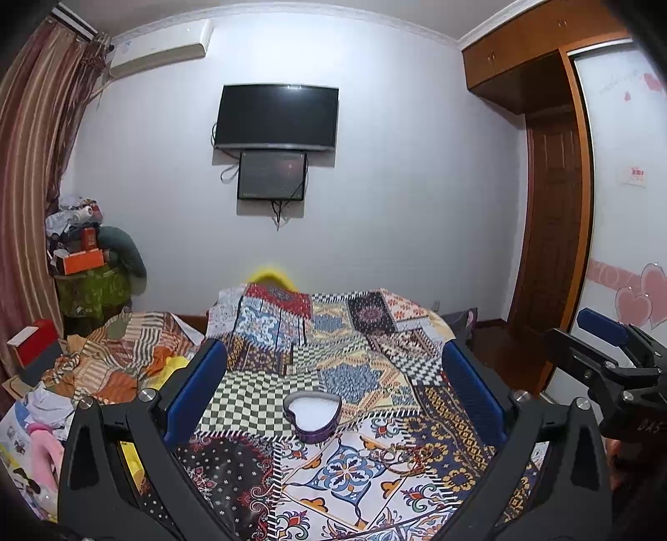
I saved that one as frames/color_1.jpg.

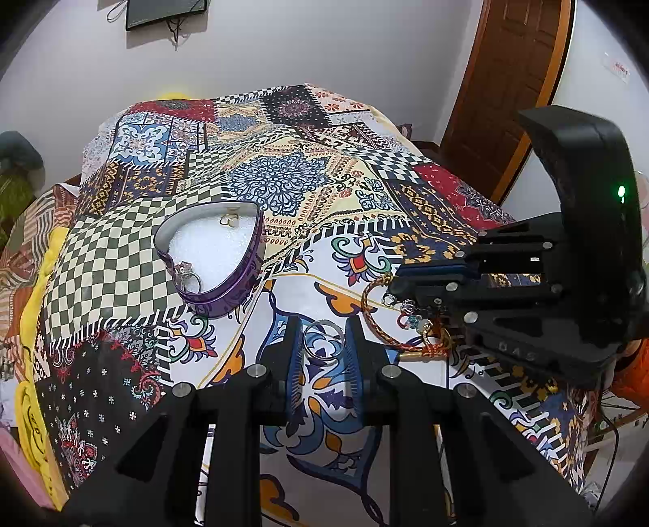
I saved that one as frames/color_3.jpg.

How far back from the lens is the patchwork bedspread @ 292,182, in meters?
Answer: 0.27
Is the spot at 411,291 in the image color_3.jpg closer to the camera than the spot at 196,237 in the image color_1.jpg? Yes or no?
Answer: yes
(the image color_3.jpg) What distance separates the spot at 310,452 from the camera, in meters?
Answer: 0.09
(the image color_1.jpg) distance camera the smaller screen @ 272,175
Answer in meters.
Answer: 1.38
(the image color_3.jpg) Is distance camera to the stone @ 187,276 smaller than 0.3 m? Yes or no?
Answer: yes
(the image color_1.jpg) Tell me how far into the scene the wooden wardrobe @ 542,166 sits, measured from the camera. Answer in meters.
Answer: 1.48
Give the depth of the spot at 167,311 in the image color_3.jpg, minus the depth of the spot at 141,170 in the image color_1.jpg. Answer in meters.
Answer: -1.08
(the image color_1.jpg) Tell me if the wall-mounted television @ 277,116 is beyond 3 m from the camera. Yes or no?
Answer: no
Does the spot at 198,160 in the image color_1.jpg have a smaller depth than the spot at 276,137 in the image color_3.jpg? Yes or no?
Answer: no
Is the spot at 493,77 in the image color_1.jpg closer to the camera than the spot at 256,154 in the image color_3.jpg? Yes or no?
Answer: no
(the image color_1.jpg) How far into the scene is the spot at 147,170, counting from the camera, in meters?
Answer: 1.27
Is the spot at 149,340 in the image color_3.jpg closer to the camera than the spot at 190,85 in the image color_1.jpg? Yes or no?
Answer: yes
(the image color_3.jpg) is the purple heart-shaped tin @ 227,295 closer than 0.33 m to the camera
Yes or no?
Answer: yes
